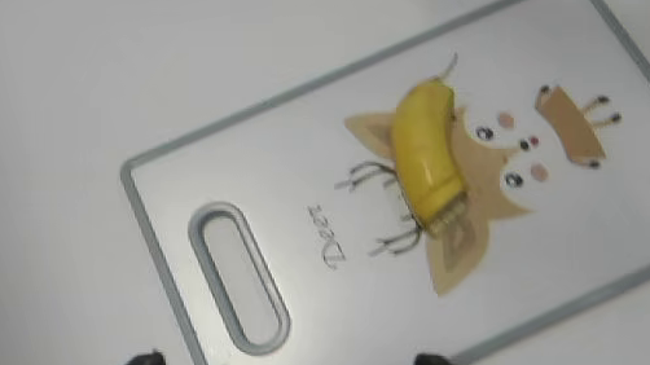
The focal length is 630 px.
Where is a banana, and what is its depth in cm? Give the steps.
Position in the image: (431, 181)
Edges: (422, 82), (434, 235)
Size in the image = √((434 - 422)² + (235 - 82)²) = 153 px
Actual size ≈ 10.1 cm
Distance = focal length × actual size / size in the image = 630 × 10.1 / 153 = 41.6 cm
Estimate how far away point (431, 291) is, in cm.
40.5
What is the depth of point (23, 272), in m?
0.427
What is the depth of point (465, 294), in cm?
40.3
